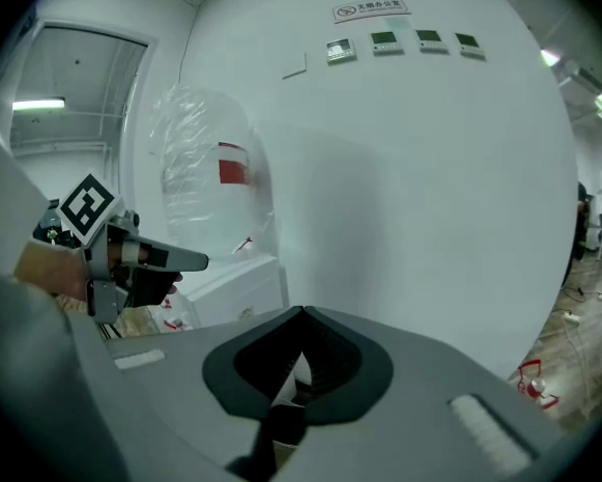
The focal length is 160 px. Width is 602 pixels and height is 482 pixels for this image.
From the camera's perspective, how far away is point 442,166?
243 millimetres

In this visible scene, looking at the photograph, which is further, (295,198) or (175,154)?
(295,198)

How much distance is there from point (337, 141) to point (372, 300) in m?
0.430

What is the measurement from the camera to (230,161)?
32.3 centimetres

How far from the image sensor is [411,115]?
0.241 metres

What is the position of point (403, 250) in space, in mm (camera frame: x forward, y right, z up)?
(330, 244, -24)

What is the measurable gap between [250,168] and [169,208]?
9.12 inches

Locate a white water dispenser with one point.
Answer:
(237,286)

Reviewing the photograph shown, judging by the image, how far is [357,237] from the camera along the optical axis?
37.6 cm

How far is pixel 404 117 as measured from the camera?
251 mm

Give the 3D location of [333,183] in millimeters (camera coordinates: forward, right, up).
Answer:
(371, 80, 143)

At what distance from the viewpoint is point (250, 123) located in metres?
0.432

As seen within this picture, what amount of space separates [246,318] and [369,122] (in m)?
0.568

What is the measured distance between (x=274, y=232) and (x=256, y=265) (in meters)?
0.129

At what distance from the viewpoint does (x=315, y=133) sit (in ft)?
1.165

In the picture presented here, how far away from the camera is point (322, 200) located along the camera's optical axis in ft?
1.296

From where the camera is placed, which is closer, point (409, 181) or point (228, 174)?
point (409, 181)
